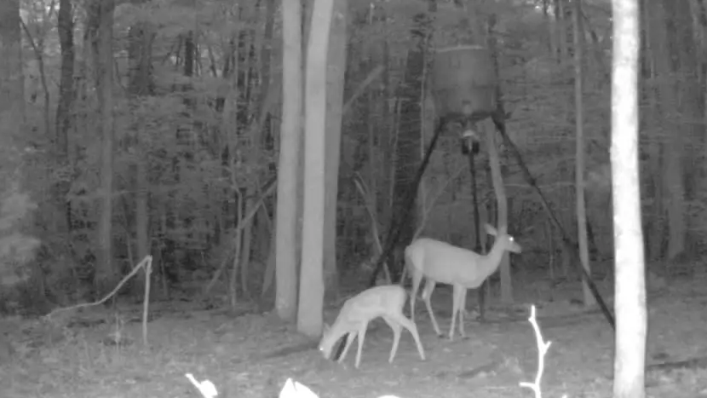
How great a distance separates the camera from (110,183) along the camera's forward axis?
61.3ft

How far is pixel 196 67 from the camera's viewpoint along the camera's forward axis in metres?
32.0

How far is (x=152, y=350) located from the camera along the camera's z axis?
36.0ft

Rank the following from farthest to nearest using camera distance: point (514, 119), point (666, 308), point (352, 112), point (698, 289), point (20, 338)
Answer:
point (352, 112)
point (514, 119)
point (698, 289)
point (666, 308)
point (20, 338)

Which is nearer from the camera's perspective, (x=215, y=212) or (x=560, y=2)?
(x=560, y=2)

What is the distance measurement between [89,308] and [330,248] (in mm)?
3952

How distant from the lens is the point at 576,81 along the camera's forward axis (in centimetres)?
1433

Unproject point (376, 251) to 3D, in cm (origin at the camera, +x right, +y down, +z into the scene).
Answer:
(41, 95, 1887)

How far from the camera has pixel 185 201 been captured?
24959 millimetres

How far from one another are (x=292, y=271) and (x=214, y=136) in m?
10.8

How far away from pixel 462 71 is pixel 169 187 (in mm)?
11588

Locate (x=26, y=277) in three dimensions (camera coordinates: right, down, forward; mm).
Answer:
(-4158, 999, 13398)

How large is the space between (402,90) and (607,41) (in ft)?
17.3

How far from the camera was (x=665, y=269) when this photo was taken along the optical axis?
753 inches

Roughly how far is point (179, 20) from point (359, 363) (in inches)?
349

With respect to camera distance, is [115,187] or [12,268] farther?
[115,187]

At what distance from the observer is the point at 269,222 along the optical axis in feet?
58.6

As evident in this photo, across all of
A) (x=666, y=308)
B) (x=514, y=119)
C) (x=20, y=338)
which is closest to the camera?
(x=20, y=338)

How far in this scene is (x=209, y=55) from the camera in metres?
29.3

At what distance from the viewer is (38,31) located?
28599mm

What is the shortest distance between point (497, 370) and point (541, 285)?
10.8 metres

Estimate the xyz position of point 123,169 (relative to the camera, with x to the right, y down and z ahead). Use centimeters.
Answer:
(-484, -62, 2215)

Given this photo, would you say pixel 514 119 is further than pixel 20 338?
Yes
